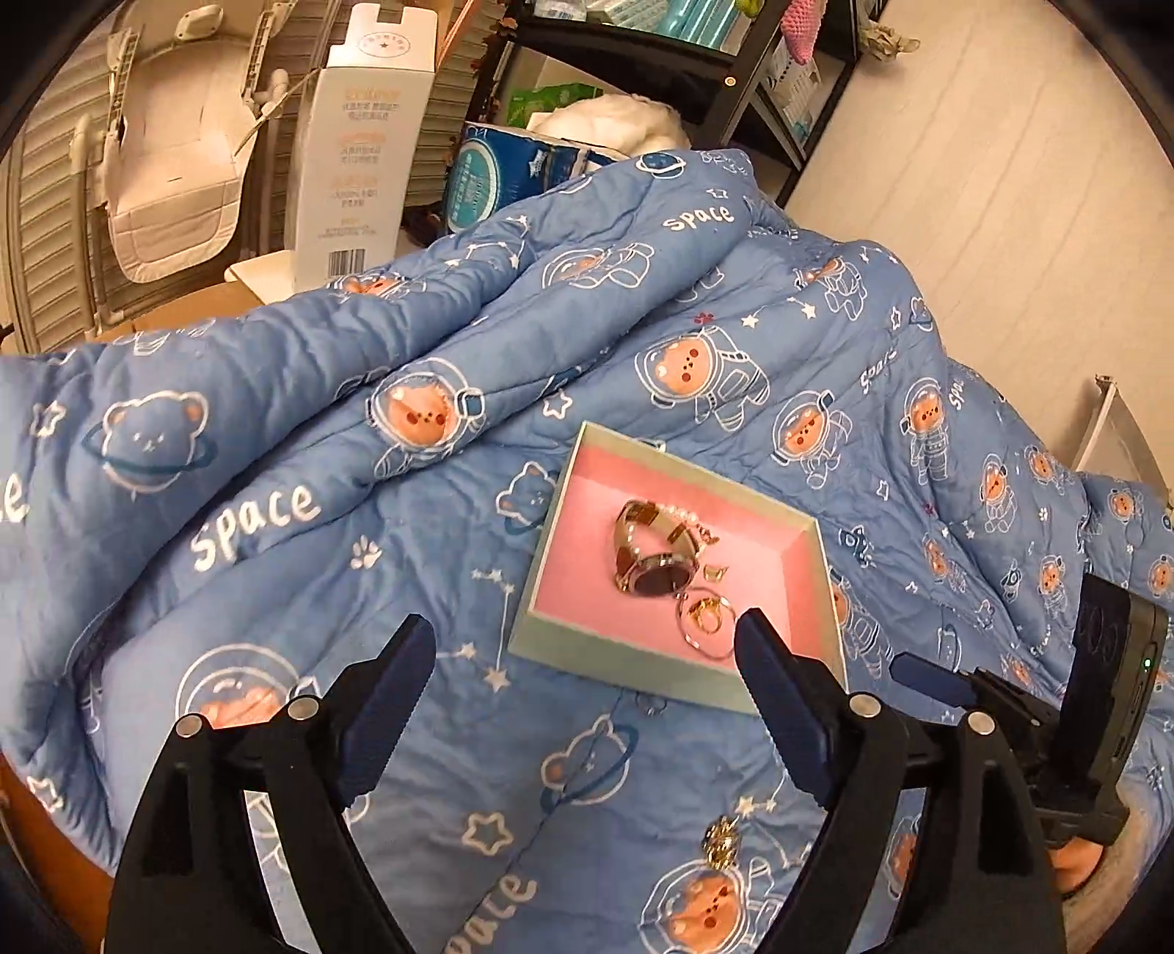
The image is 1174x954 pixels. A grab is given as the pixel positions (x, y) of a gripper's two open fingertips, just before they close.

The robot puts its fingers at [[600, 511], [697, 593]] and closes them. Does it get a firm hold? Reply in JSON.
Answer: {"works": true}

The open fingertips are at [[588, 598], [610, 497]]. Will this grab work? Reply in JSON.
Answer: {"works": false, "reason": "slips"}

